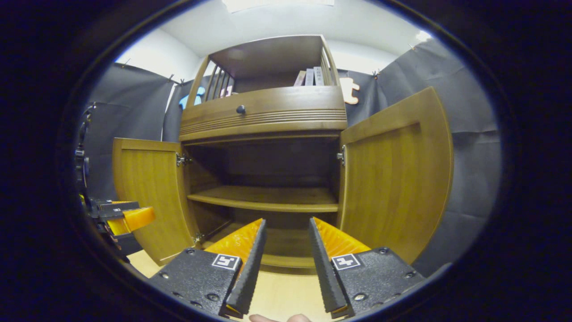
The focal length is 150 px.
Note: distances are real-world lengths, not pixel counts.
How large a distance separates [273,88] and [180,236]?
2.142 ft

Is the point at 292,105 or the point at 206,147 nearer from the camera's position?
the point at 292,105

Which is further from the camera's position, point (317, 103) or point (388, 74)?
point (388, 74)

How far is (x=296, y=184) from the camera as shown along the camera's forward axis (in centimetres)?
67.0

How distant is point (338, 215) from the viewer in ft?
1.140

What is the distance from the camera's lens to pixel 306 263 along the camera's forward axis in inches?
16.23

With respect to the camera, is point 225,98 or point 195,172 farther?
point 195,172

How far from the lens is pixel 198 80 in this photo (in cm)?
45.2

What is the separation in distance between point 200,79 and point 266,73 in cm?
44.1

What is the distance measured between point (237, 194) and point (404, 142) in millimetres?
500

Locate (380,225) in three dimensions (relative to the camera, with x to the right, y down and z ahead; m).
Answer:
(0.139, 0.103, 0.161)

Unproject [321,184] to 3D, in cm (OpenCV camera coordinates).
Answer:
(15.9, 10.6, 64.6)

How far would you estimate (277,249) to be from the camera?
1.668 ft

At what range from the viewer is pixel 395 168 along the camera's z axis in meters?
0.143

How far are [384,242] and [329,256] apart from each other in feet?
0.456

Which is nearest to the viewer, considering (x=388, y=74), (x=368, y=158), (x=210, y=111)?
(x=368, y=158)

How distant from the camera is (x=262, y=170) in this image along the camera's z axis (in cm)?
69.5

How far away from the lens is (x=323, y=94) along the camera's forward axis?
1.109ft

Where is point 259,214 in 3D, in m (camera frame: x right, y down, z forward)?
(-0.148, 0.314, 0.732)

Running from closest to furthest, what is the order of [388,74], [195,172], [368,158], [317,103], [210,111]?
[368,158] < [317,103] < [210,111] < [195,172] < [388,74]

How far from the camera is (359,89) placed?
0.918 meters

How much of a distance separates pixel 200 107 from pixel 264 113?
256mm

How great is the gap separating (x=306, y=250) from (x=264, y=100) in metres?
0.643
